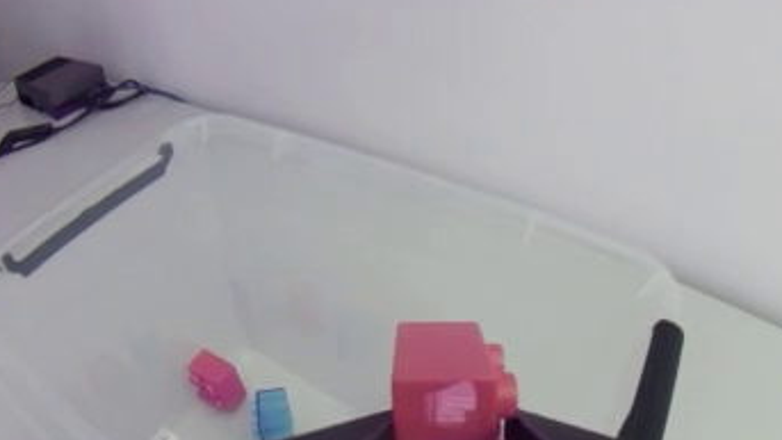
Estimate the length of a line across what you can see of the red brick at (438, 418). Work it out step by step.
Real size ≈ 2.1 cm
Opposite edges: (393, 418), (502, 418)
Apparent size = 502 − 393 = 109 px
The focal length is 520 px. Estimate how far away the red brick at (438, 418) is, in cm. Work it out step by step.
Distance from the camera = focal length × real size ÷ apparent size = 520 × 2.1 ÷ 109 = 10.0 cm
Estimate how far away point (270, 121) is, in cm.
63.9
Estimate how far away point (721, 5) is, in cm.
32.6
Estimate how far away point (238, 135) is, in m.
0.260
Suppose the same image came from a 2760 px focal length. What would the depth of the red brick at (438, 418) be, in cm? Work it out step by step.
Distance from the camera = focal length × real size ÷ apparent size = 2760 × 2.1 ÷ 109 = 53.2 cm
